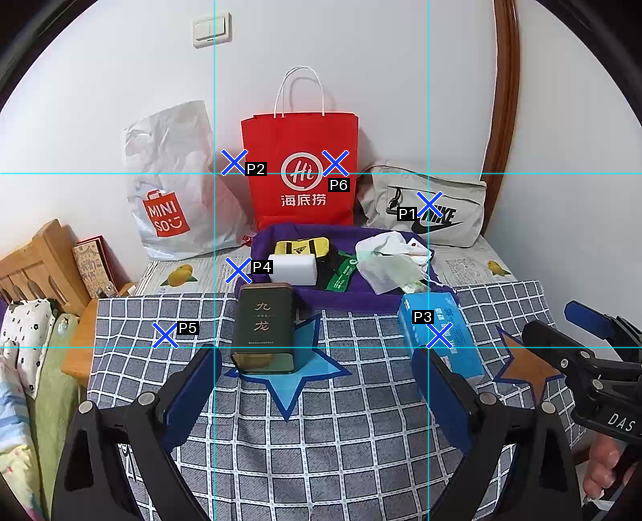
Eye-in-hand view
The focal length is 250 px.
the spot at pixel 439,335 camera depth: 300mm
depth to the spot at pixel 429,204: 503mm
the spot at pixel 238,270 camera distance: 480mm
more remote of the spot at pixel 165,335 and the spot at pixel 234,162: The spot at pixel 234,162
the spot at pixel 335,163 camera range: 458mm
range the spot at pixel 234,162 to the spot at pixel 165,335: 429mm
